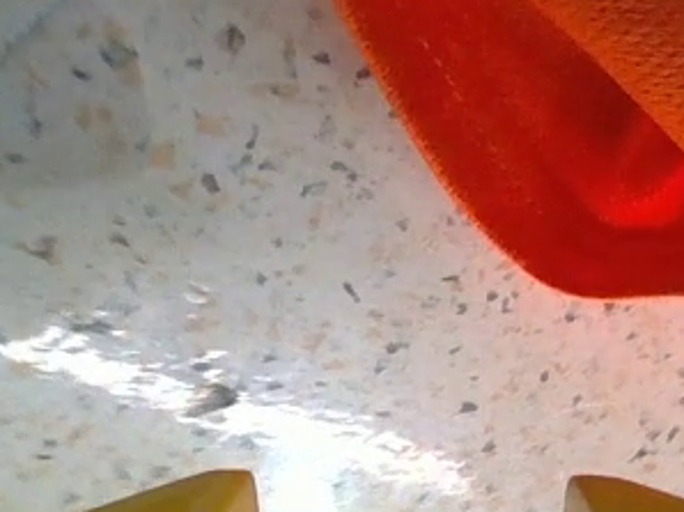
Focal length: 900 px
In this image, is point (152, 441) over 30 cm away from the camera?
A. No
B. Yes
A
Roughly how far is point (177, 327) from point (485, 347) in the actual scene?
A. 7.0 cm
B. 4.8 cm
B
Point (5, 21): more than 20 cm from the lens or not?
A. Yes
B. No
B
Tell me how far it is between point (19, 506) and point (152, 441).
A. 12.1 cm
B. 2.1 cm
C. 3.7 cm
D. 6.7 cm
B
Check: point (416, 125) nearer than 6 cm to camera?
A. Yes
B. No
B
